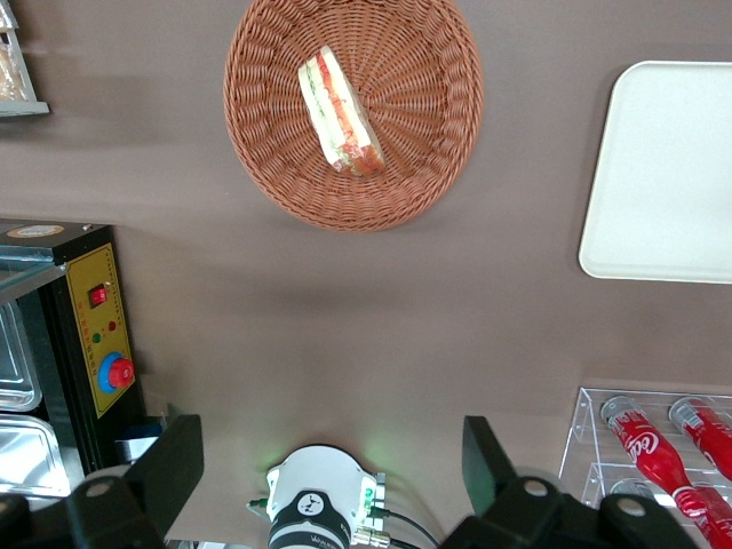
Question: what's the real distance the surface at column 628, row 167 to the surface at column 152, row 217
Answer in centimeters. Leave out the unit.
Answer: 63.1

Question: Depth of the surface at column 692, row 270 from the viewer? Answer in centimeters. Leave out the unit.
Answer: 59.1

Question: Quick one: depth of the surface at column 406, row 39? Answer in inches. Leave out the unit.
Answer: 20.0

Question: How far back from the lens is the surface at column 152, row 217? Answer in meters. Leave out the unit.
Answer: 0.616

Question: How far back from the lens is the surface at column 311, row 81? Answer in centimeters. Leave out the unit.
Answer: 49.1

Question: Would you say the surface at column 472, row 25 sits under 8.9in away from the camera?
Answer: No.

